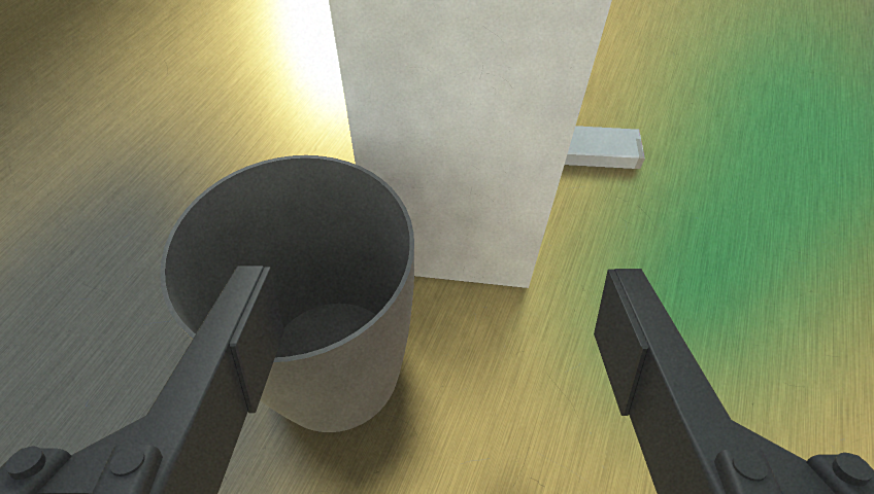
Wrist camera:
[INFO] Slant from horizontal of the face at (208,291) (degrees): 86
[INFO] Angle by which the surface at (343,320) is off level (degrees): 0
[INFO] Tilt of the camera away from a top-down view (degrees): 35
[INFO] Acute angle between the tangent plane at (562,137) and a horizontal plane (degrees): 90
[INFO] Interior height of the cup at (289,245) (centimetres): 8.5
